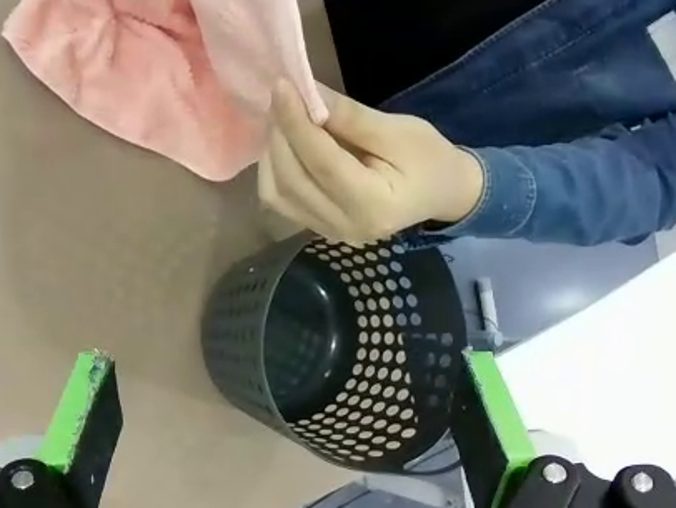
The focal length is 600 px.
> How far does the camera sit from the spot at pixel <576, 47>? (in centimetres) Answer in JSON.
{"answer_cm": 56.9}
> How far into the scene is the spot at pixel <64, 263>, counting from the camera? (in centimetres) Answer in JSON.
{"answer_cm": 57.7}
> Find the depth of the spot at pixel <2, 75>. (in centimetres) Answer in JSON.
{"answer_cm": 54.8}
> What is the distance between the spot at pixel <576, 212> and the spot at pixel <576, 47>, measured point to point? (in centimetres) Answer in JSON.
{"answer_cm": 20.5}
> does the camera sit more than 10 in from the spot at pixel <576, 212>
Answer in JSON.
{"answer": true}
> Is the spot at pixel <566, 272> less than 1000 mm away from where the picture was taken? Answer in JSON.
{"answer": false}
